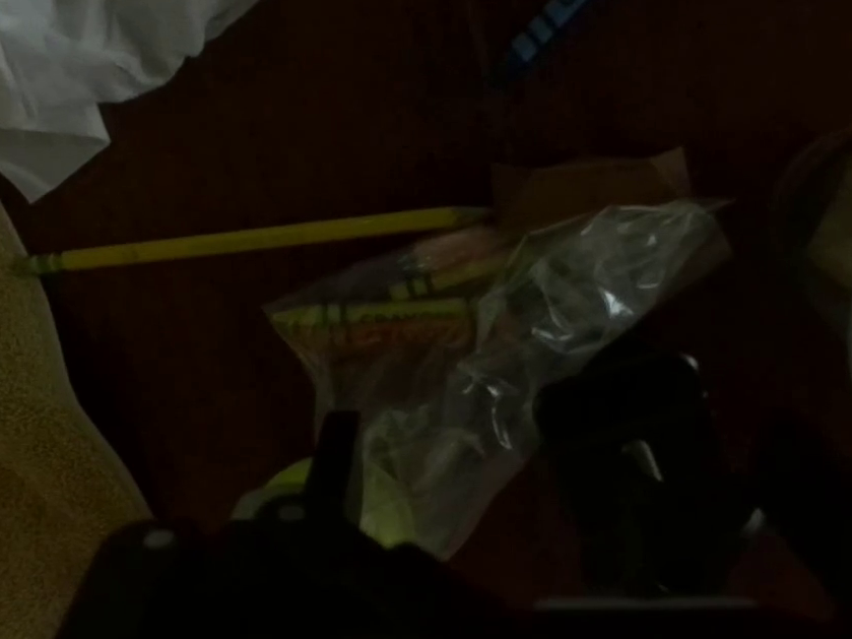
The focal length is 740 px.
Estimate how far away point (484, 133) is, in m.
0.251
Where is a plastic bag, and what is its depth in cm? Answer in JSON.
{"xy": [452, 324], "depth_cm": 23.5}
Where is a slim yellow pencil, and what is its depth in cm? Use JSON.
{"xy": [447, 217], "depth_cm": 25.9}
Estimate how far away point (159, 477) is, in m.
0.311
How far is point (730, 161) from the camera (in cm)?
25.0
